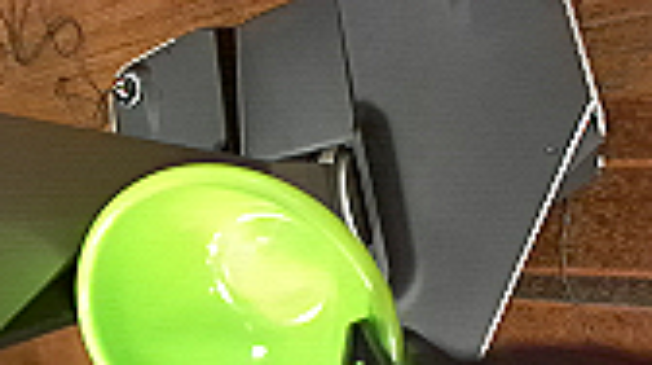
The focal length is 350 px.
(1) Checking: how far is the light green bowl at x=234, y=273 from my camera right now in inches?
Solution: I'd say 6.4 inches.
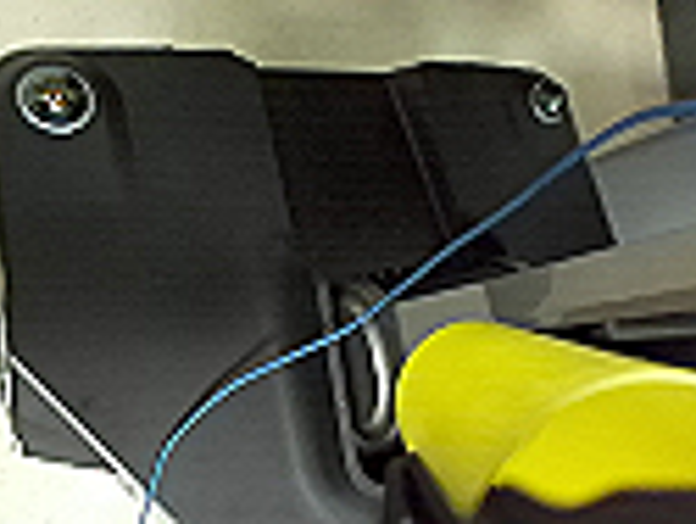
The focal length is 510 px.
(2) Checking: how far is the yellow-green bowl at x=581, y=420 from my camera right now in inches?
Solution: I'd say 5.9 inches.
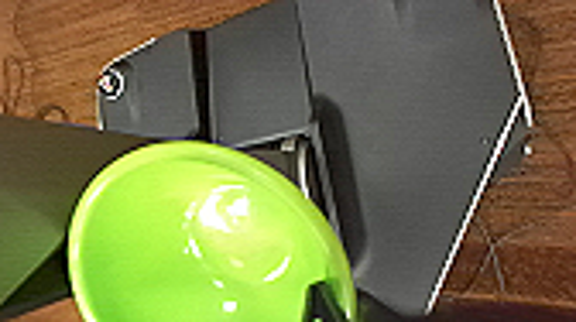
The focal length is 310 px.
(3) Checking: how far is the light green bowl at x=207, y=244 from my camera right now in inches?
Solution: I'd say 6.5 inches.
